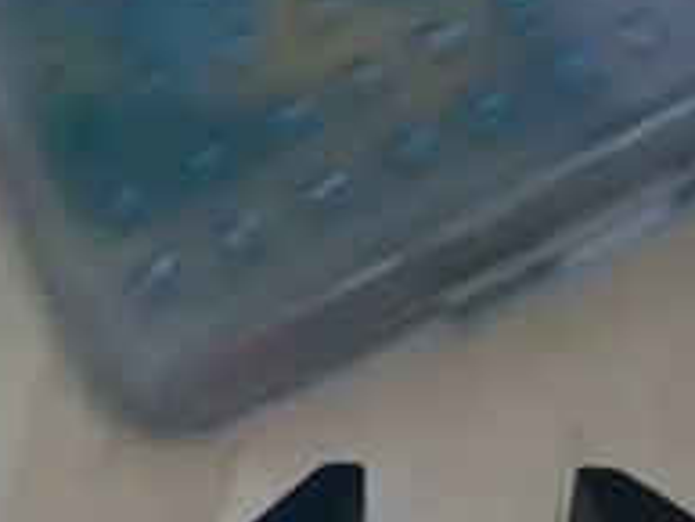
Question: Find the distance between the surface at (x=552, y=491) and the surface at (x=653, y=383). Tell me briefly.
Answer: Straight-line distance, the surface at (x=552, y=491) to the surface at (x=653, y=383): 1.3 inches.

Question: Let me check the distance from the lid near (x=462, y=1) to the surface at (x=77, y=174). Tell me briefly.
Answer: The distance of the lid near (x=462, y=1) from the surface at (x=77, y=174) is about 3.1 inches.

Question: How far from the camera would you say the lid near (x=462, y=1) is? Tell me briefly.
Answer: The lid near (x=462, y=1) appears at a camera distance of 8.7 inches.

Question: Along the viewing direction, how far away is the surface at (x=484, y=462)? Tell me briefly.
Answer: The camera is separated from the surface at (x=484, y=462) by 10.2 inches.

Question: What is the distance between the camera and the surface at (x=77, y=174)? Tell me briefly.
Answer: The depth of the surface at (x=77, y=174) is 8.7 inches.

